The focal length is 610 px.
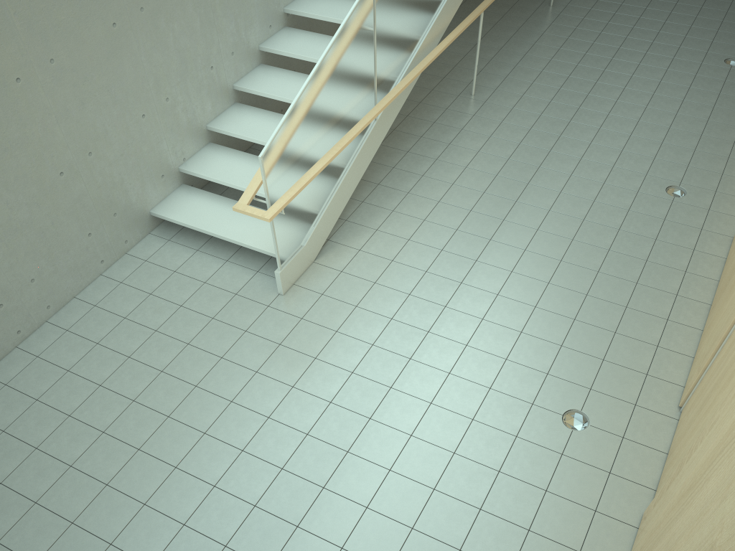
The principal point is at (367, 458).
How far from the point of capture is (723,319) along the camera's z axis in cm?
398

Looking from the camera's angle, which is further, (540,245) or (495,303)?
(540,245)

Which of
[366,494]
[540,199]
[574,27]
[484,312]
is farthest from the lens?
[574,27]

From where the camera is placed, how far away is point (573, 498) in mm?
3903

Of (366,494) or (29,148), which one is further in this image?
(29,148)

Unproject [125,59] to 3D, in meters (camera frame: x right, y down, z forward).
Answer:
(-1.86, -3.06, 4.68)

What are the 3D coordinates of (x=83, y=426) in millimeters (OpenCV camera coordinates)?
(-2017, -223, 4333)

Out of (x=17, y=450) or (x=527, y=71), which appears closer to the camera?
(x=17, y=450)

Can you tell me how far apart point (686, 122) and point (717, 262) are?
91.1 inches

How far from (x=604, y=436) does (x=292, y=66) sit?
5.23m

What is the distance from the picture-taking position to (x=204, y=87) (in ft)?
18.1

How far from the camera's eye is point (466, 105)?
266 inches

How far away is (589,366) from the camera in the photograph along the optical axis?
4535 mm

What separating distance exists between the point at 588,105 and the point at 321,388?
4.88 m

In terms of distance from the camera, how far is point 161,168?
5.42 m

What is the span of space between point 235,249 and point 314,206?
88 centimetres

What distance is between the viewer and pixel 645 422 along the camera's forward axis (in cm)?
423

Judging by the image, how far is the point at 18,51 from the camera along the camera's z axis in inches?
156

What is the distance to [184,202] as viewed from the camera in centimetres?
554

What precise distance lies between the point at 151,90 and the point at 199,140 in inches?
28.9

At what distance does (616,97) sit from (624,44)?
4.45ft

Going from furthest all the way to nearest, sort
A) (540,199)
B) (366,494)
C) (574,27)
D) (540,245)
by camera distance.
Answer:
(574,27)
(540,199)
(540,245)
(366,494)

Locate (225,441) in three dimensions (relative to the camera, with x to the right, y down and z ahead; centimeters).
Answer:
(-98, -11, 423)
